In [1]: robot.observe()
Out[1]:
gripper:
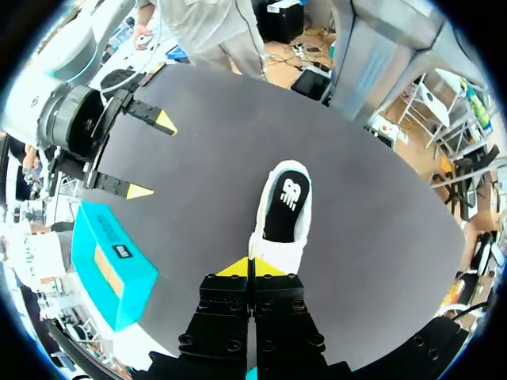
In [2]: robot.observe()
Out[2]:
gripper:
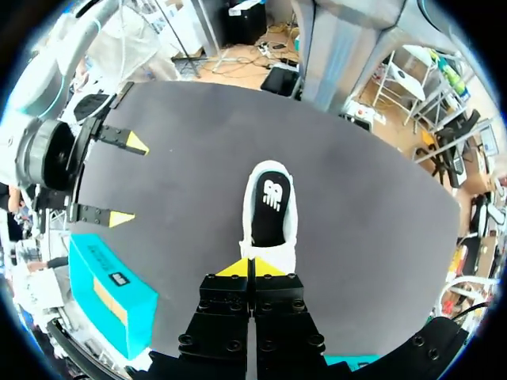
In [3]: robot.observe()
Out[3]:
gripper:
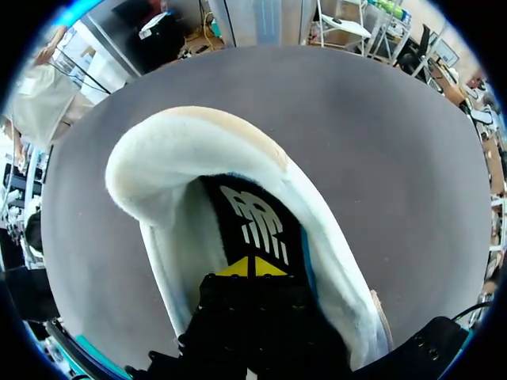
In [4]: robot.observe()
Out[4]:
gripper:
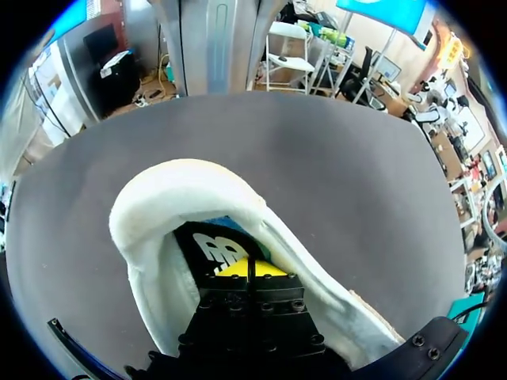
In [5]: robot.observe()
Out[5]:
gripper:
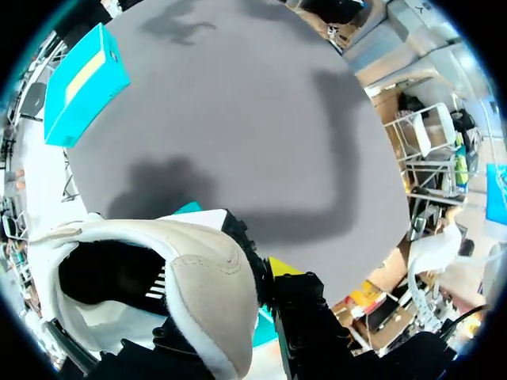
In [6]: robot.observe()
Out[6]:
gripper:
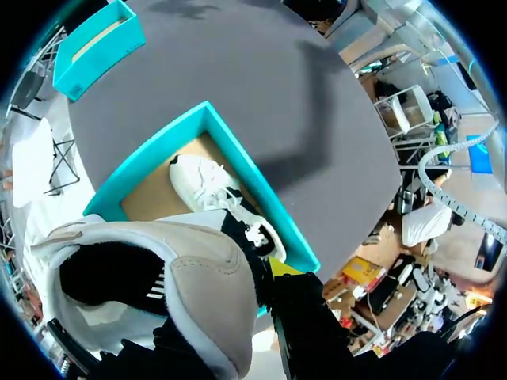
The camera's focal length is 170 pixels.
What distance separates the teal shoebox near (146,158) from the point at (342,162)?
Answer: 51.0 cm or so.
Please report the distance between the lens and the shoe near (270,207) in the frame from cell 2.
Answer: Roughly 29.4 cm from the viewpoint.
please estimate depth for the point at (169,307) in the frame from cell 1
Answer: Maybe 37.7 cm.
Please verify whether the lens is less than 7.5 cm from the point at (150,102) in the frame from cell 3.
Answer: No
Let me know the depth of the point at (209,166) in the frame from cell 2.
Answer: 39.9 cm or so.
